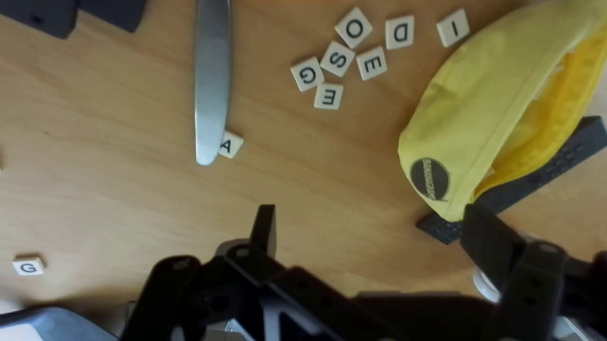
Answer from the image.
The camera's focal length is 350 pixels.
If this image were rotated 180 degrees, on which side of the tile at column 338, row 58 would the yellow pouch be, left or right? Left.
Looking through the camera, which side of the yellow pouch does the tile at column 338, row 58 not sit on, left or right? Right.
